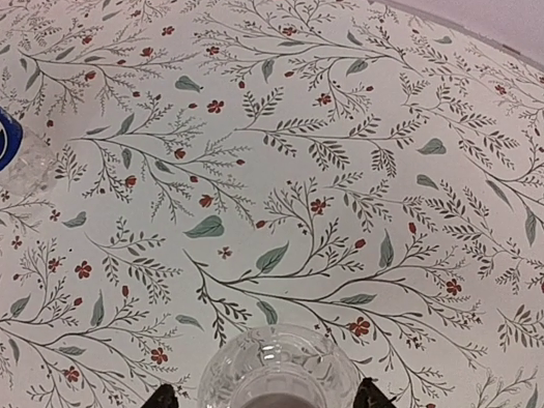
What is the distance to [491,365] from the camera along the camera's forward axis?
0.245 m

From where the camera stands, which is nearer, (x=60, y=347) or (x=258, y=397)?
(x=258, y=397)

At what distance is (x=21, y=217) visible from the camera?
304mm

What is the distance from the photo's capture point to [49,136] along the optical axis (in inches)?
13.29

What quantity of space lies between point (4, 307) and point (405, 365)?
0.375 m

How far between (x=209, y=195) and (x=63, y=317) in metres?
0.176

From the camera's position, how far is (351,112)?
33.3 cm

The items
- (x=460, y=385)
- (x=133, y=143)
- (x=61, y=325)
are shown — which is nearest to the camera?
(x=460, y=385)

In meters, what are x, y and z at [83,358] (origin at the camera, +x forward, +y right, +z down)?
(0.255, -0.163, 0.133)

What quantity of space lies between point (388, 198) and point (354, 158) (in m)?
0.047

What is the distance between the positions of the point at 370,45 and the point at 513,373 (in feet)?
1.210

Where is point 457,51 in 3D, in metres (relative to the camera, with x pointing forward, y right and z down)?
(0.366, 0.227, -0.188)

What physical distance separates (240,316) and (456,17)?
456 mm

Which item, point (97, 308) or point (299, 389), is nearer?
point (299, 389)

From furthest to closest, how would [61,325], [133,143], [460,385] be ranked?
[133,143]
[61,325]
[460,385]

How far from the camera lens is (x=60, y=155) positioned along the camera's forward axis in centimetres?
32.7

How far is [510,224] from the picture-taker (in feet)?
0.947

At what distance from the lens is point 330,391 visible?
0.246 m

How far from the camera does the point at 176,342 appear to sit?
26.2cm

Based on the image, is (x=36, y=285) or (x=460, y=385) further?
(x=36, y=285)

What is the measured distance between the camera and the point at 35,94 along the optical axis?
362 mm

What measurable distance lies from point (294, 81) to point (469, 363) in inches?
12.37

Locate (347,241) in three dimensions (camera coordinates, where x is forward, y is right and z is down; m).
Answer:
(0.288, 0.063, 0.031)
